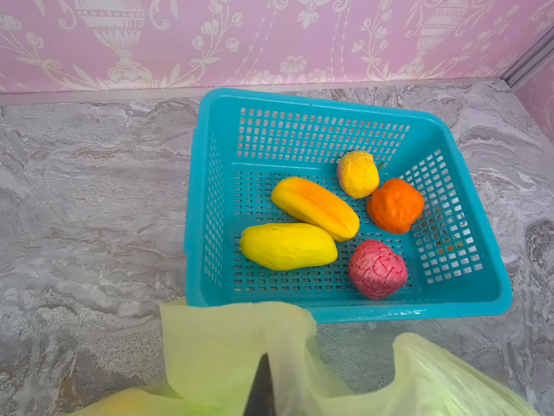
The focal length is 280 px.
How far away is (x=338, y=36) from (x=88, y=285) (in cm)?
51.7

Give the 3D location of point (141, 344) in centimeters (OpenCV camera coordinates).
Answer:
(-15.1, 14.1, 31.7)

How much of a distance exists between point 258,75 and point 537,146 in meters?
0.61

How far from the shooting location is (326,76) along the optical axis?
56.7 cm

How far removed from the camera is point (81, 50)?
40.5 cm

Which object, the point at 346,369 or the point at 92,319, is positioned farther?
the point at 346,369

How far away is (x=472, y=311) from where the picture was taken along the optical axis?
0.969 ft

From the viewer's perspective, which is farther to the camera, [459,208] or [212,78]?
[212,78]

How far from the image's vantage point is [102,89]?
46.3 centimetres

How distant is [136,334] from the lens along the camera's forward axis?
1.049 feet

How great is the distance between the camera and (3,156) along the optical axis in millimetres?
372

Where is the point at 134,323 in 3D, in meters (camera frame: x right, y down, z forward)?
(-0.161, 0.122, 0.324)

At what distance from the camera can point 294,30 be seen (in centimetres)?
46.3

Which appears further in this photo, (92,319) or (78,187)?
(78,187)

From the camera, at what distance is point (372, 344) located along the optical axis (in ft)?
1.21

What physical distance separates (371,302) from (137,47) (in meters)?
0.48

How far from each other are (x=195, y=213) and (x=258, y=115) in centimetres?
16.4

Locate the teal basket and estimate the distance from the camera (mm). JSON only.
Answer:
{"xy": [349, 311], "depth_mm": 270}
